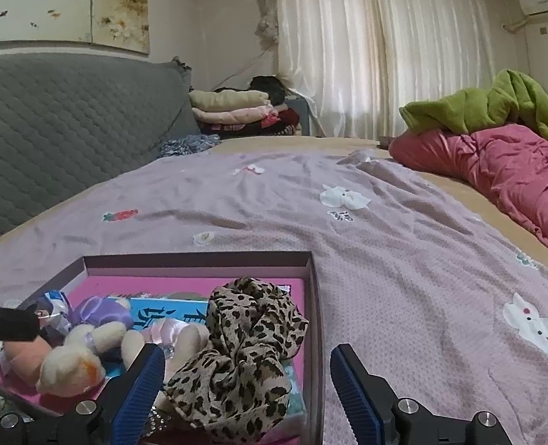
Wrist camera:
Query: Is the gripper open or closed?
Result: It is open.
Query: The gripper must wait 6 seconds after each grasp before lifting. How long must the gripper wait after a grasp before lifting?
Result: It must wait 6 seconds.
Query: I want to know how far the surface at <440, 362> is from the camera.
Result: 17.9 centimetres.
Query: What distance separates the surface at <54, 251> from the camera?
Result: 39.2 centimetres.
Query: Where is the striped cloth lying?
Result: The cloth in the box is leopard print, not striped.
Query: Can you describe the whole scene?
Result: A bed with a pale purple, flower-patterned sheet fills most of the view, with a dark-rimmed pink box of soft toys and a leopard-print cloth in front. Behind it are a grey padded headboard, a pile of folded fabric and light curtains. Green and pink bedding is heaped on the right, and black gripper parts show along the bottom edge.
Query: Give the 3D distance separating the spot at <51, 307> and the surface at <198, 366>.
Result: 18.4 centimetres.
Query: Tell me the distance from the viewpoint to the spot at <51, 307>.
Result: 20.1 centimetres.
